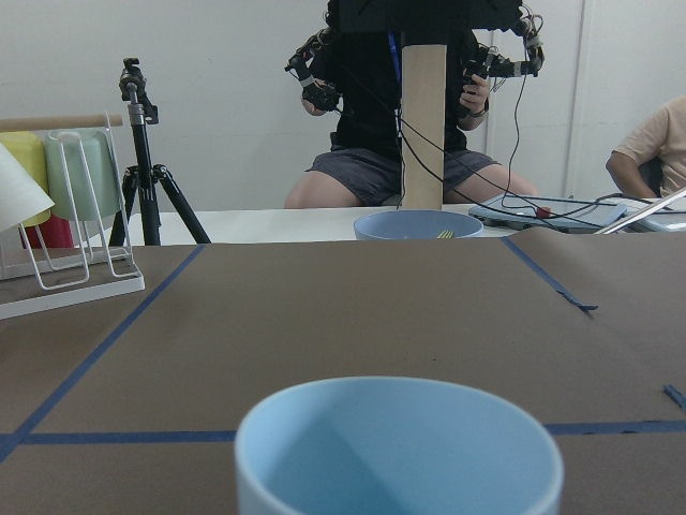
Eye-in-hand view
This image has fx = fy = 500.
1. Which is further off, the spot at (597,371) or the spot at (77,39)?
the spot at (77,39)
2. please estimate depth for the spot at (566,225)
0.997 m
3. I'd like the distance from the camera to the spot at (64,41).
2.303 m
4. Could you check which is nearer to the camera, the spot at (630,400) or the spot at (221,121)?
the spot at (630,400)
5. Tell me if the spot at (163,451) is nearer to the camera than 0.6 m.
yes
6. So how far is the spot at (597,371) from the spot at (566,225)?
0.724 m
